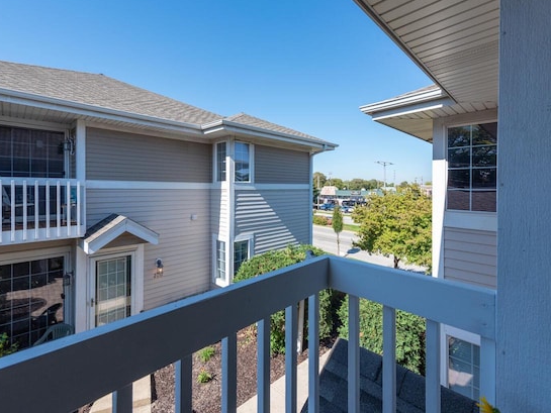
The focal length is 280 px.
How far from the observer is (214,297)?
34.9 inches

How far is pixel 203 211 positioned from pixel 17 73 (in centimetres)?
485

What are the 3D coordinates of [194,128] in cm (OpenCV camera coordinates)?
(-195, -188, 690)

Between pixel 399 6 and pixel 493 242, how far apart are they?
356 centimetres

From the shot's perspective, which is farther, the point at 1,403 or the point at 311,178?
the point at 311,178

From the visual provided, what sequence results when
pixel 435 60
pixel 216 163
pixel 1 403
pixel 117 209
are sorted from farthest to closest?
pixel 216 163, pixel 117 209, pixel 435 60, pixel 1 403

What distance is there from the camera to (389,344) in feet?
3.82

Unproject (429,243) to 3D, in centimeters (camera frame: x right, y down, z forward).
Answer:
(548, 133, 1008)

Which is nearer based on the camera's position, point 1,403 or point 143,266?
point 1,403

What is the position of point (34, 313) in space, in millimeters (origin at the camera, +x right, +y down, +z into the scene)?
(-4724, 2107, 5595)

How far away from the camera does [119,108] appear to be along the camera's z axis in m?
6.04

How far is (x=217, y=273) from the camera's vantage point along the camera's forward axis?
25.5 ft

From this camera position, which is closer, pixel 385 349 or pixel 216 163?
pixel 385 349

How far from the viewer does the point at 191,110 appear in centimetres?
844

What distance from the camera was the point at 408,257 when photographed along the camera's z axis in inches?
405

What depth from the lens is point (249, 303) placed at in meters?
0.98

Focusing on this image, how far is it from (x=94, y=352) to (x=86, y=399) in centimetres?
10

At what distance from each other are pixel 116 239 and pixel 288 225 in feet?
15.4

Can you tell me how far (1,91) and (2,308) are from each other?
3.84 metres

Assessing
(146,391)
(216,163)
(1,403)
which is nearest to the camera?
(1,403)

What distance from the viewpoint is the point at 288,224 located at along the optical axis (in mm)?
8814

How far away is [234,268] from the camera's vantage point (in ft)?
24.3

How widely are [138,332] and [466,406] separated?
1324 mm
